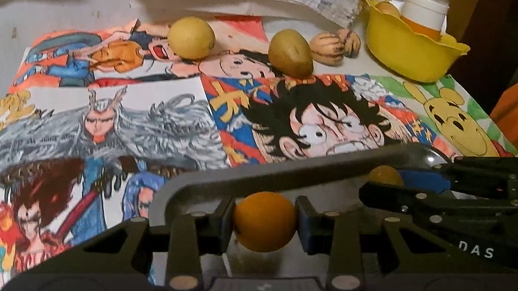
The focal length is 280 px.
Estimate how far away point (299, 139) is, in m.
0.269
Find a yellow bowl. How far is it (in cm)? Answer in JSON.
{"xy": [422, 59], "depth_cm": 39.3}
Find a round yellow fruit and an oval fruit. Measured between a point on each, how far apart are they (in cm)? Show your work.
Round yellow fruit: at (190, 37), depth: about 31.1 cm
Oval fruit: at (290, 52), depth: about 32.9 cm
Difference across the image: about 12.2 cm
Depth difference = 32.9 - 31.1 = 1.8 cm
Total distance = sqrt(difference across the image^2 + depth difference^2) = sqrt(12.2^2 + 1.8^2) = 12.3 cm
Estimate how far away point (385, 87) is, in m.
0.406
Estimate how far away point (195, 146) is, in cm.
23.2
